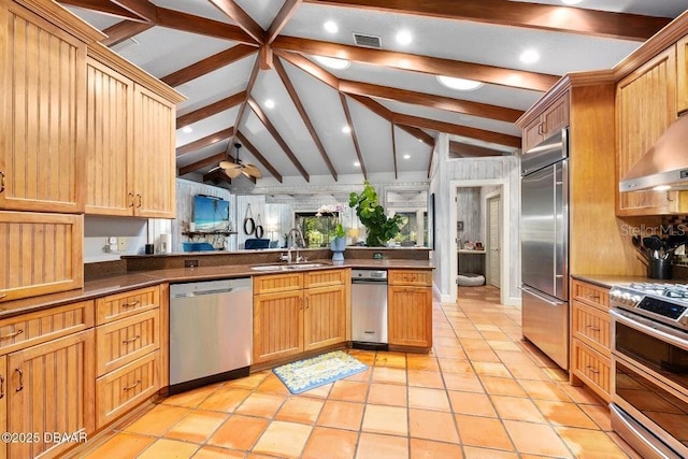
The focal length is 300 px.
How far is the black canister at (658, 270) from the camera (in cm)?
216.2
